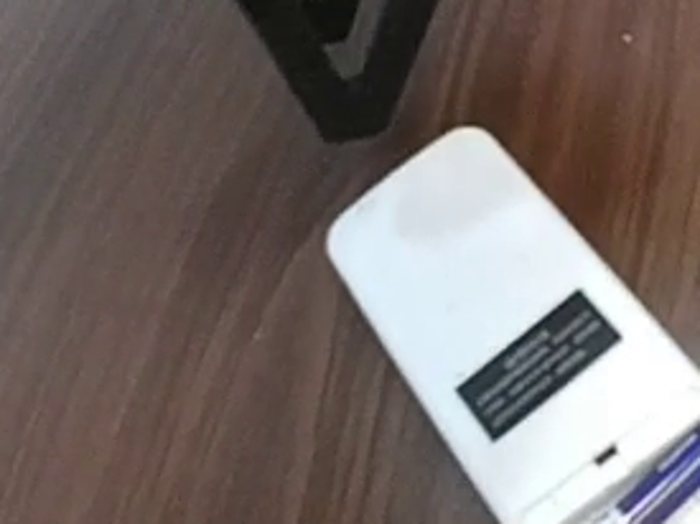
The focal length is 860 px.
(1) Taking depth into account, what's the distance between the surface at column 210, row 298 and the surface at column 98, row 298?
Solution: roughly 5.2 cm
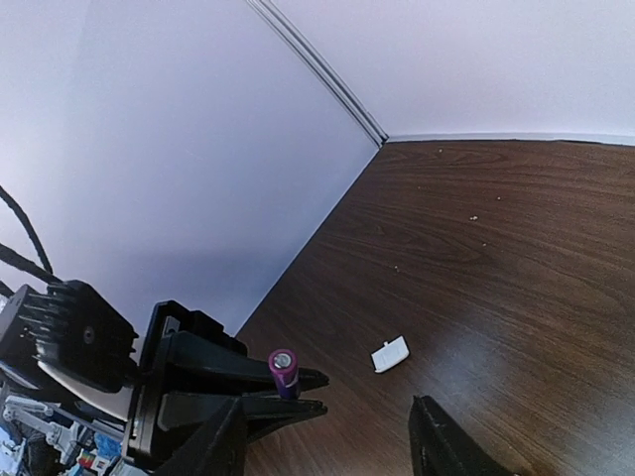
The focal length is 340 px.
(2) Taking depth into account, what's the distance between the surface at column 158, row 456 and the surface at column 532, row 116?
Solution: roughly 61.9 cm
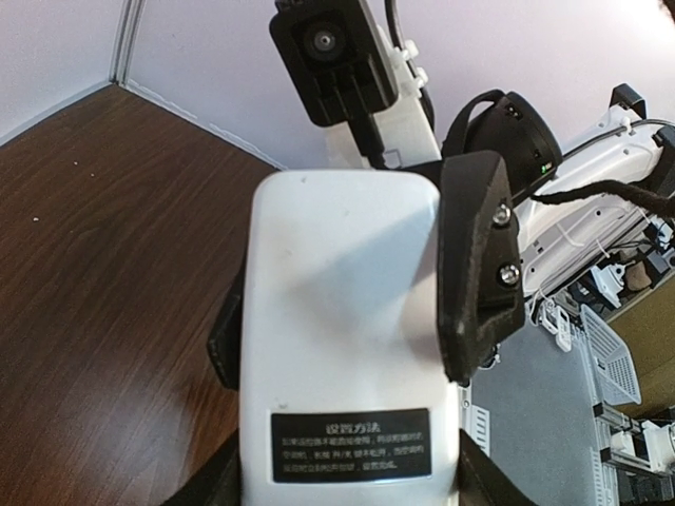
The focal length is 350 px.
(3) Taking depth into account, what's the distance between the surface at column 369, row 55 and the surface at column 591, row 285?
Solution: roughly 128.5 cm
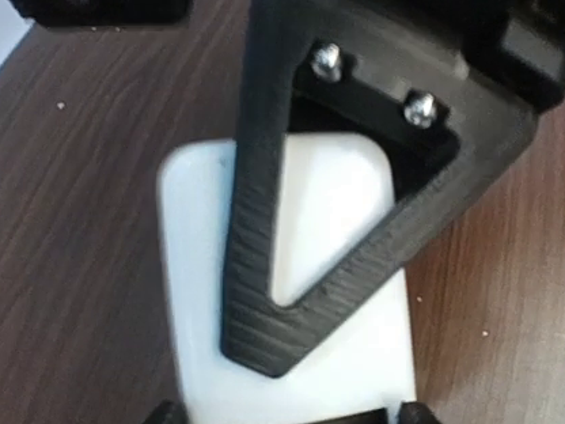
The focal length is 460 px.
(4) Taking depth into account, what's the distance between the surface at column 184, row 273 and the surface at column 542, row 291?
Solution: roughly 21.7 cm
